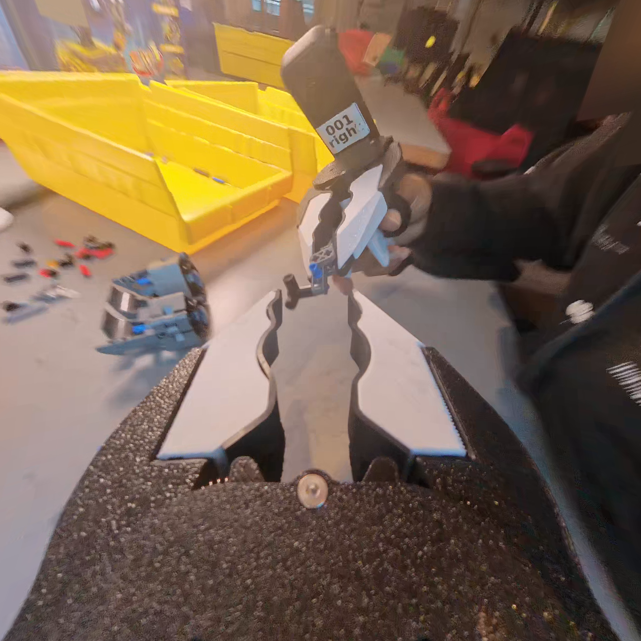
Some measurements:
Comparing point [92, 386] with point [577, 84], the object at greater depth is point [577, 84].
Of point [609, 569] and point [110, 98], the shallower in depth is point [609, 569].
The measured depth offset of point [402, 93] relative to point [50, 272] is 1.185 m.
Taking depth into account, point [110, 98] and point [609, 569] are 0.710 m apart.
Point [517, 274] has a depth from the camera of 0.371 m.
